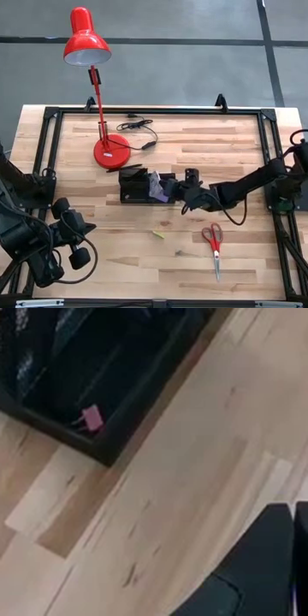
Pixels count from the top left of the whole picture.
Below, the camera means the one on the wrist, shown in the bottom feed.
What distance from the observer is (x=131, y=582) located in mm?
324

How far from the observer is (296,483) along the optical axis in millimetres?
330

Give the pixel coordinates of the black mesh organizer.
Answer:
(63,324)

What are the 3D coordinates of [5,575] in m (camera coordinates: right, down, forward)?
(-0.081, 0.063, 0.337)

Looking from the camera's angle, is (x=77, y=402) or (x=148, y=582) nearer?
(x=148, y=582)

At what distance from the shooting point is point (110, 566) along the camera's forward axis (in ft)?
1.080

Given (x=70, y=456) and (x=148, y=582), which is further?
(x=70, y=456)

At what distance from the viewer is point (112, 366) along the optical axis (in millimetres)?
377

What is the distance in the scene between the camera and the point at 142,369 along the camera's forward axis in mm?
372

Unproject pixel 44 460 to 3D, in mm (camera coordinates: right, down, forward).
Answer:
(-65, -2, 361)

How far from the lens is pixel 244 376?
0.364 m

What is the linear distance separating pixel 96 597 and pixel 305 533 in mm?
250

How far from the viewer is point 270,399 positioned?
354 millimetres

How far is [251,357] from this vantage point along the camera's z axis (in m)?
0.369

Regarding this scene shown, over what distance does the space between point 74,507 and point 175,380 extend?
4.05 inches

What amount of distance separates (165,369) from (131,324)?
0.170ft

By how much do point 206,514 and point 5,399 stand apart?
0.134m

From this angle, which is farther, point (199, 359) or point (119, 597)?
point (199, 359)
